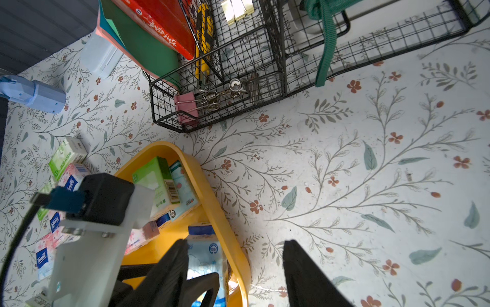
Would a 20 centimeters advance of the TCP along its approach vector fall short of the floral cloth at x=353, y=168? No
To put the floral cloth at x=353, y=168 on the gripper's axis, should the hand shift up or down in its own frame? Down
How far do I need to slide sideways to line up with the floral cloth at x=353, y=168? 15.2 centimeters right
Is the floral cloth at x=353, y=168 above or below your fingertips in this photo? Above
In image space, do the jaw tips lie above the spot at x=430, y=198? No
